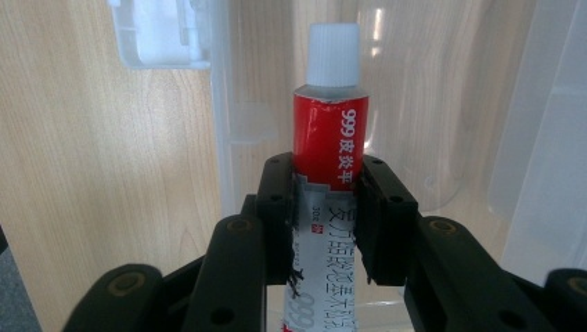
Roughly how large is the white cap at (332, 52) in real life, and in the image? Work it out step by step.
Real size: about 1.6 cm
Edge pixels: (332, 24), (332, 86)
Size in pixels = 86 - 24 = 62 px
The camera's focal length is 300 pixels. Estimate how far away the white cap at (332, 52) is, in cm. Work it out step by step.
Depth = focal length * real size / size in pixels = 300 * 1.6 / 62 = 7.7 cm
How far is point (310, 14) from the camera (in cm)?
19.1
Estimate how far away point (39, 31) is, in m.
0.178
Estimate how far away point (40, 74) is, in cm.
18.6
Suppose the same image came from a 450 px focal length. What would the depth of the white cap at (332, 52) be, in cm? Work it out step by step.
Depth = focal length * real size / size in pixels = 450 * 1.6 / 62 = 11.6 cm
